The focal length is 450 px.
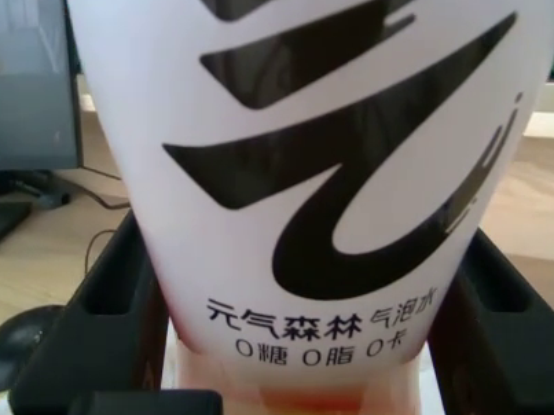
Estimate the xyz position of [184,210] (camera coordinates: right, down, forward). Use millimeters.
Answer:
(-13, 0, 63)

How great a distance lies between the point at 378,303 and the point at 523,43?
4.1 centimetres

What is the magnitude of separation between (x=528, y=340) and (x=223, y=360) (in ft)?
0.171

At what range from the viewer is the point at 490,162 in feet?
0.203

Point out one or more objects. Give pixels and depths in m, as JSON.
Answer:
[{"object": "bottle", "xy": [322, 142], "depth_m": 0.053}]

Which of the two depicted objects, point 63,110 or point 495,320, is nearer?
point 495,320

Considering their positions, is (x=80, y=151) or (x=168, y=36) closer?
(x=168, y=36)

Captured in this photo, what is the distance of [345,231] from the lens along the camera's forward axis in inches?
2.41

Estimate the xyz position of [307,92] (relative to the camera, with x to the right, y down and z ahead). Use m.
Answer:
(0.003, -0.013, 0.049)

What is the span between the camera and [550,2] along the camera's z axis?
0.052 m

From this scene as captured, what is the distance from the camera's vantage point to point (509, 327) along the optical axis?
0.077 metres

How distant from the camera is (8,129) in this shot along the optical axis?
0.436 meters

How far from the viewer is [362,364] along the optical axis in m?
0.081

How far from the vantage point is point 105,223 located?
57.0 cm

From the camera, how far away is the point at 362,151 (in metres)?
0.054

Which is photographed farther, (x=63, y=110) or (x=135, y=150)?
(x=63, y=110)

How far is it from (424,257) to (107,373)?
0.051 meters

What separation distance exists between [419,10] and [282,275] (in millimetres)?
39
